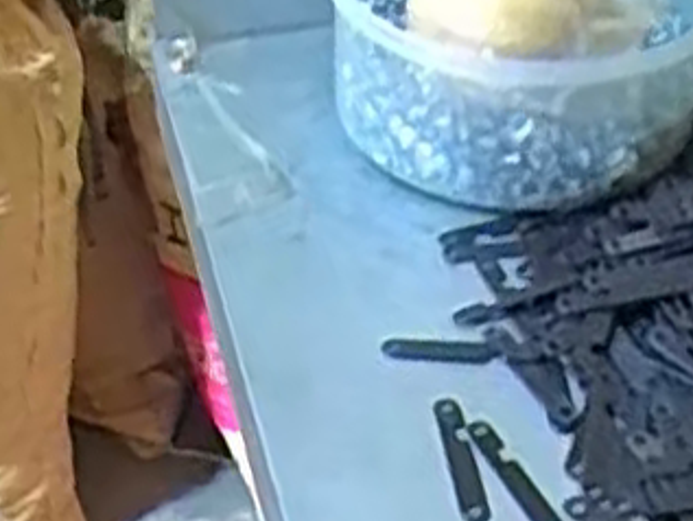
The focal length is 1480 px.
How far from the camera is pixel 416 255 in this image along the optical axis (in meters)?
0.542

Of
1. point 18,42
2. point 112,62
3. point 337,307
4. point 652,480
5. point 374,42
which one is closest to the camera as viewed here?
point 652,480

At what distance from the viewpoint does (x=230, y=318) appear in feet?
1.696

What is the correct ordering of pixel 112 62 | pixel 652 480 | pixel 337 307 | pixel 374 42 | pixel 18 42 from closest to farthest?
1. pixel 652 480
2. pixel 337 307
3. pixel 374 42
4. pixel 18 42
5. pixel 112 62

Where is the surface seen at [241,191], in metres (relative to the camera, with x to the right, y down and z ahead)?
(-0.041, -0.027, 0.572)

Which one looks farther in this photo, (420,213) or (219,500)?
(219,500)

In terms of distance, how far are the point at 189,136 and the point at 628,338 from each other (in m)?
0.216

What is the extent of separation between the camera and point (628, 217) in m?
0.539

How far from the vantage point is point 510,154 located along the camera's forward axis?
1.801 ft

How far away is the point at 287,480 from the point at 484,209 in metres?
0.154

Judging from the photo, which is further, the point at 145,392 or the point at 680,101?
the point at 145,392

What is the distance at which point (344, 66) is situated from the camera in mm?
588

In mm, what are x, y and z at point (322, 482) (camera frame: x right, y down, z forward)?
(-8, 67, 449)

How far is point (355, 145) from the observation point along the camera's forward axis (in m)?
0.584

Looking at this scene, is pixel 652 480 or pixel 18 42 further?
pixel 18 42

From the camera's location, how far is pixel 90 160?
1.581 m

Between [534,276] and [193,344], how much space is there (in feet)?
3.462

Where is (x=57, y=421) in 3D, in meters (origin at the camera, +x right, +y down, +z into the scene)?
(-0.291, 0.162, 1.469)

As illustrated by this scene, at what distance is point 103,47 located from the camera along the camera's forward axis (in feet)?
4.945

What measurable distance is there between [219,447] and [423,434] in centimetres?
118.3

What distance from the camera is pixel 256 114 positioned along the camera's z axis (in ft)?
2.047

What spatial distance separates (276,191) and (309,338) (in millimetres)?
91

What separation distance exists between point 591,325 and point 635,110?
9.3 cm
